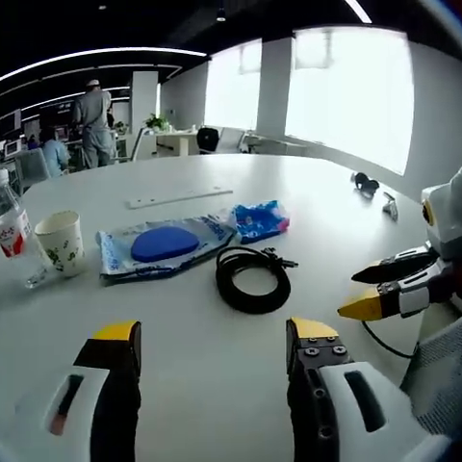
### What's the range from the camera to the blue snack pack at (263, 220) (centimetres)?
40.8 centimetres

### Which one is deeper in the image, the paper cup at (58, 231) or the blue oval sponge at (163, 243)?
The blue oval sponge

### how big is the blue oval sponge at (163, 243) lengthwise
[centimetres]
10.7 centimetres

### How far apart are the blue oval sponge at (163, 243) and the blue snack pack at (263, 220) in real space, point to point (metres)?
0.210 metres

